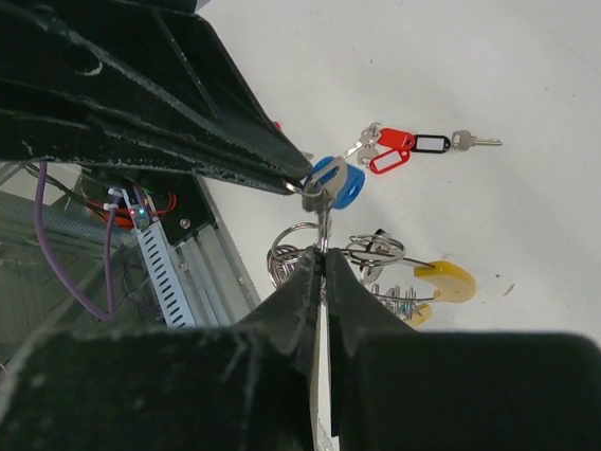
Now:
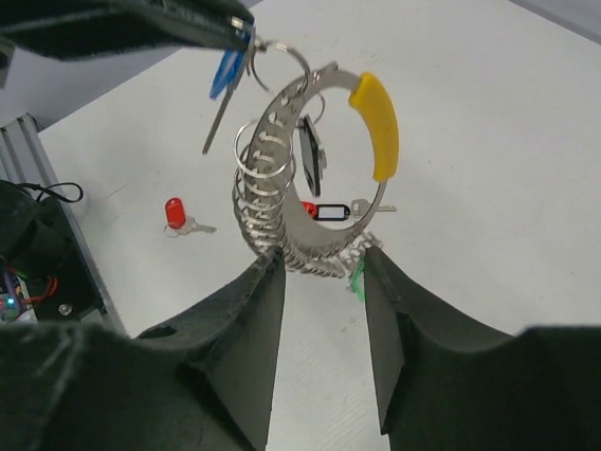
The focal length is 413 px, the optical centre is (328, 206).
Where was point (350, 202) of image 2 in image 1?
[451, 133]
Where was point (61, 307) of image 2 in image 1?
[182, 221]
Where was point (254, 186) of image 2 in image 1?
moved
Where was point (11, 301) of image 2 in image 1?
[141, 211]
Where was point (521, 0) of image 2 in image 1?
out of view
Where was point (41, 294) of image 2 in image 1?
[165, 208]
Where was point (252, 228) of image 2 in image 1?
moved
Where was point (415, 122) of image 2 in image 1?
[534, 38]
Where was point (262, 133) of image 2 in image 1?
moved
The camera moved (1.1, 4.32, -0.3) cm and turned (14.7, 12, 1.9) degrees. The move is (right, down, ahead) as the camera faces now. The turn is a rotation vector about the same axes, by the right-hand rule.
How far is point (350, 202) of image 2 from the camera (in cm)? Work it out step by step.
Same point in image 1: (451, 133)
Lens distortion: small
Corrected for the turn = (451, 133) rotated by (-14.7, -12, -1.9) degrees = (359, 238)
Disparity in y = 238 - 202 = 36 px
Pixels from centre = 238 - 206 = 32 px
Depth = (focal length · move down - pixels from centre · move ahead) / disparity = (413 · 4.32 - 32 · (-0.3)) / 36 = (1784.16 - (-9.6)) / 36 = 1793.76 / 36 = 49.8 cm
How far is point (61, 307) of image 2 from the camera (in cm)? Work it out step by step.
Same point in image 1: (182, 221)
Lens distortion: small
Corrected for the turn = (182, 221) rotated by (-14.7, -12, -1.9) degrees = (67, 346)
Disparity in y = 346 - 307 = 39 px
Pixels from centre = 346 - 206 = 140 px
Depth = (focal length · move down - pixels from centre · move ahead) / disparity = (413 · 4.32 - 140 · (-0.3)) / 39 = (1784.16 - (-42)) / 39 = 1826.16 / 39 = 46.8 cm
